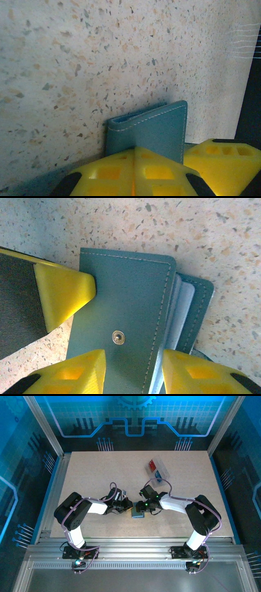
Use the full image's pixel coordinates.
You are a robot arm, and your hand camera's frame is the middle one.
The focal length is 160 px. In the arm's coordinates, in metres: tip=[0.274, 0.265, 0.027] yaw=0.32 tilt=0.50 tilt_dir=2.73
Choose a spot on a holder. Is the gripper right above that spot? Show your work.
Holder: pixel (126, 300)
Spot straight below the gripper: (133, 356)
Error right in the image ≈ -0.006 m
Error up in the image ≈ 0.033 m
Image right, in the arm's axes = (cos(yaw), sin(yaw)) = (cos(0.32), sin(0.32)) = (0.949, 0.315)
Image up, in the arm's axes = (-sin(yaw), cos(yaw)) = (-0.315, 0.949)
Move = error right × image right + error up × image up = -0.006 × (0.949, 0.315) + 0.033 × (-0.315, 0.949) = (-0.016, 0.029) m
New position = tip + move = (0.274, 0.265) + (-0.016, 0.029) = (0.258, 0.294) m
Length of the move = √((-0.016)² + 0.029²) = 0.033 m
Lined up (within 0.02 m)? 0.033 ≥ 0.02, so no
